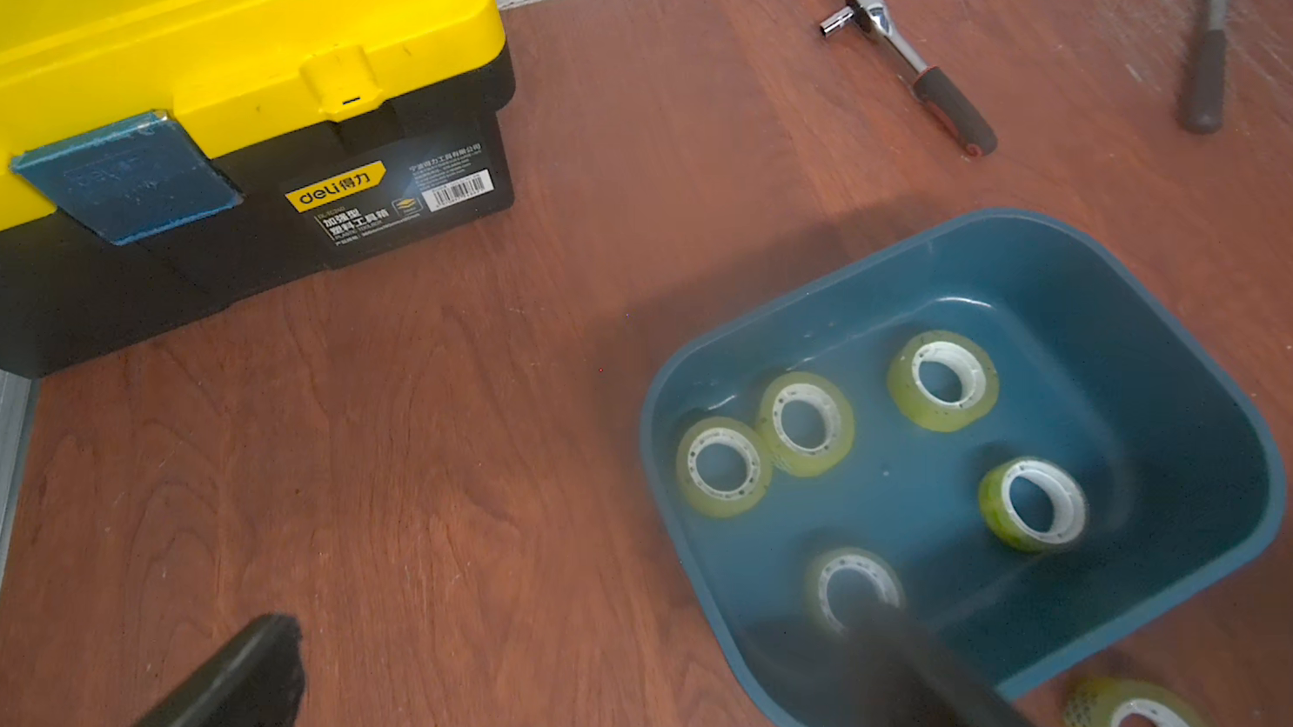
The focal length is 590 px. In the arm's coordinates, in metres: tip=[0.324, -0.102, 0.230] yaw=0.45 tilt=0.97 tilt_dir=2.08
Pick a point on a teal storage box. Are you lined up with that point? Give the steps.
Teal storage box: at (1205, 410)
Going straight down, the gripper lands at: (622, 631)
Error right in the image ≈ 0.259 m
Error up in the image ≈ 0.077 m
Image right, in the arm's axes = (cos(yaw), sin(yaw)) = (cos(0.45), sin(0.45)) = (0.900, 0.435)
Image up, in the arm's axes = (-sin(yaw), cos(yaw)) = (-0.435, 0.900)
Move = error right * image right + error up * image up = 0.259 * (0.900, 0.435) + 0.077 * (-0.435, 0.900) = (0.200, 0.182) m
Target = tip + move = (0.324, -0.102) + (0.200, 0.182) = (0.524, 0.080) m
Length of the move = sqrt(0.200^2 + 0.182^2) = 0.270 m
Lined up (within 0.02 m)? 0.270 >= 0.02, so no
